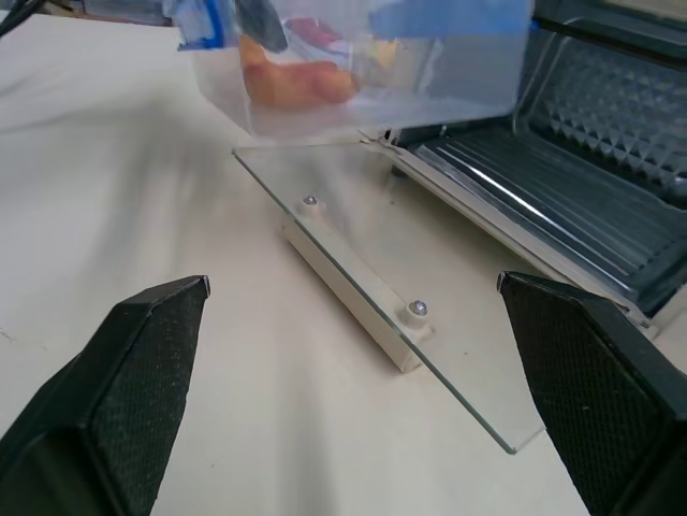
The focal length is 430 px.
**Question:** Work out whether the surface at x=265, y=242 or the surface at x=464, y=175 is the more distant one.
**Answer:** the surface at x=464, y=175

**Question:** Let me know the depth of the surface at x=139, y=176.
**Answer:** 30.7 centimetres

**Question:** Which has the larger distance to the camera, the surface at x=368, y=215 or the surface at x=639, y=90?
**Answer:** the surface at x=639, y=90

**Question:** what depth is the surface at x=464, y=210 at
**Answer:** 30.9 centimetres

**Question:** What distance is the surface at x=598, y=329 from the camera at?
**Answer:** 6.8 centimetres

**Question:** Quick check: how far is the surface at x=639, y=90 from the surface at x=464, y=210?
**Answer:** 23.2 centimetres

